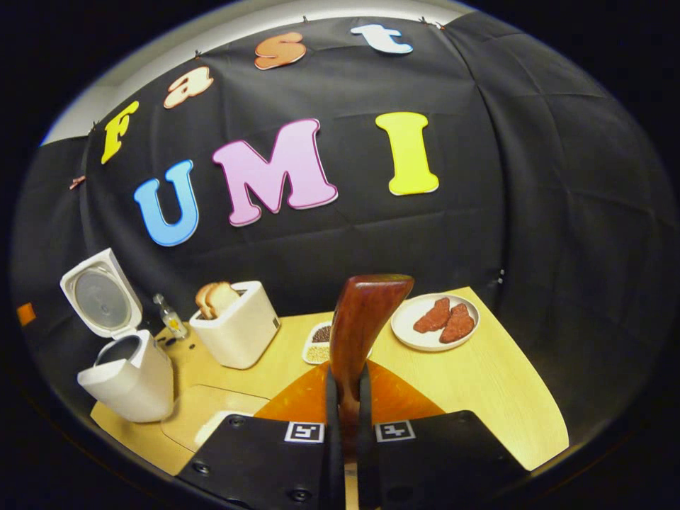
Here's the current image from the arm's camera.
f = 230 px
The depth of the spot at (370, 177) is 61.9 centimetres.
The depth at the spot at (268, 394) is 35.1 centimetres.
Of the spot at (263, 353) and the spot at (270, 251), the one farther from the camera is the spot at (270, 251).
From where the picture was taken, the spot at (417, 142) is about 57.9 centimetres away.
Measured in 3D, the distance from the spot at (270, 251) to the spot at (268, 394) is 48.1 centimetres.
The vector from the spot at (159, 333) to the spot at (417, 142) has a length of 122.8 centimetres.
